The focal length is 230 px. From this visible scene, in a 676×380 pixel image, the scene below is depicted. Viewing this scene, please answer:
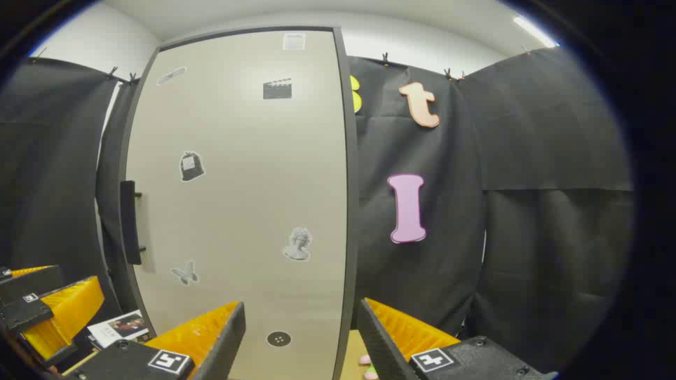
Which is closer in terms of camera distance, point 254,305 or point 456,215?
point 254,305

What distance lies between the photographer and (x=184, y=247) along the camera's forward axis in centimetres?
26.3

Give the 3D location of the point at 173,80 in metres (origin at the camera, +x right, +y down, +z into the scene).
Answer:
(-0.269, -0.235, 0.275)

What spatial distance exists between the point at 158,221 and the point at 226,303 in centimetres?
17.9

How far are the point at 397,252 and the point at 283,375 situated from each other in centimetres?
85.3

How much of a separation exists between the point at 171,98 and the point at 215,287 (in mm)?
360

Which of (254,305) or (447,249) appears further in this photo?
(447,249)

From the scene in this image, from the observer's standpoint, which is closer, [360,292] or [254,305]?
[254,305]

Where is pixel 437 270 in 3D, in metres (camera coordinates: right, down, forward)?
(0.567, 0.471, 1.080)

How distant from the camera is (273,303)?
286 millimetres

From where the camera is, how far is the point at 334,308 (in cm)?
30.5

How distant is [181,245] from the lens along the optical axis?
0.262 meters

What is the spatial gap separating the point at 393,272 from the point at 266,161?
0.959 m

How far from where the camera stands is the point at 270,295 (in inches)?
11.22

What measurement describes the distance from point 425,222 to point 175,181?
3.600 ft

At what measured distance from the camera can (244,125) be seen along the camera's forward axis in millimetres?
292

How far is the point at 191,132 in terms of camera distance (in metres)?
0.277

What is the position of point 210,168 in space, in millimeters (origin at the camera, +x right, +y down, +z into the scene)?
(-174, -39, 279)

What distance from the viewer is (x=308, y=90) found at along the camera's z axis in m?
0.314

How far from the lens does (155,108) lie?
0.267 m

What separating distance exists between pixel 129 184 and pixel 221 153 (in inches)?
6.10
